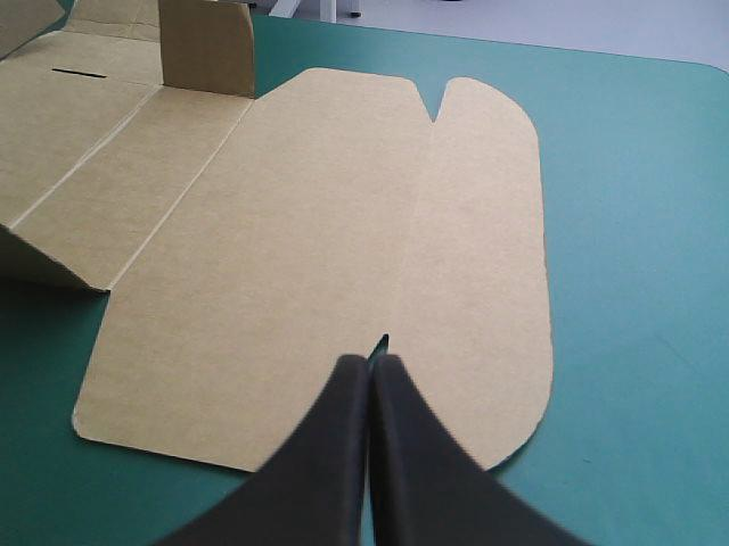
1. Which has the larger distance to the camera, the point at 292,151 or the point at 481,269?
The point at 292,151
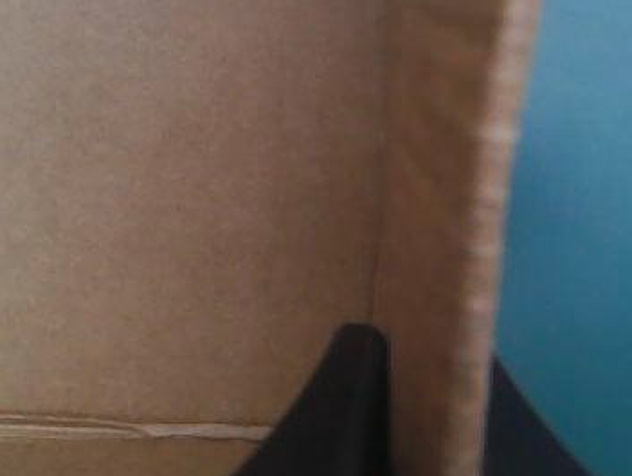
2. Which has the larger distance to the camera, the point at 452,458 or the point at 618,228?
The point at 618,228
